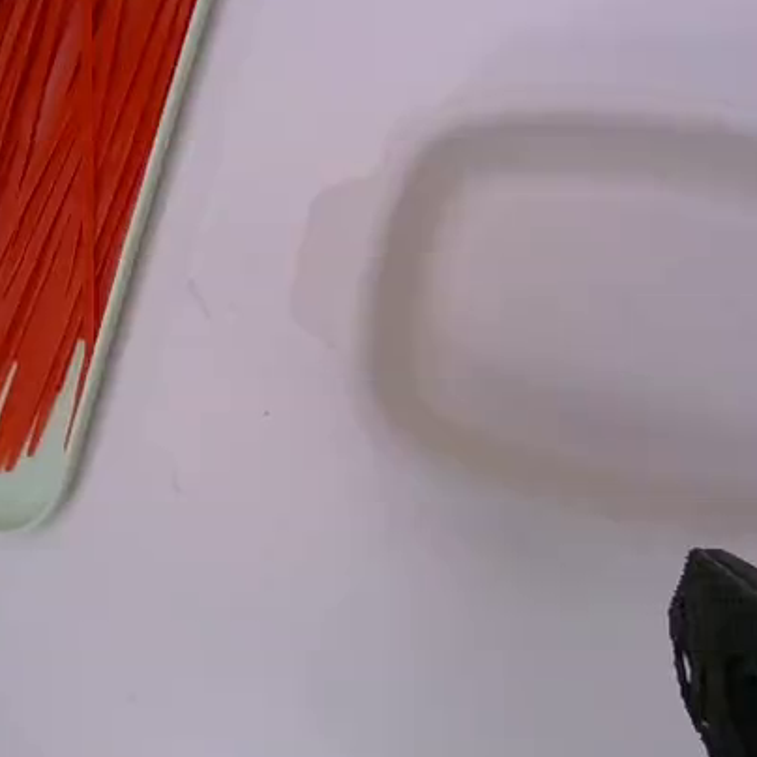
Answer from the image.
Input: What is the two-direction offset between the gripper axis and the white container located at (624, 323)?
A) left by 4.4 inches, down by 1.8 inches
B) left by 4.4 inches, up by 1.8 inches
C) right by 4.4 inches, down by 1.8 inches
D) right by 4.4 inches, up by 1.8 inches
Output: C) right by 4.4 inches, down by 1.8 inches
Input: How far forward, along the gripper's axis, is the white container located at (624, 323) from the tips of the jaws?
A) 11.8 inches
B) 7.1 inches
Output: B) 7.1 inches
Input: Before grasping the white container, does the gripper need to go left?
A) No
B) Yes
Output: A) No
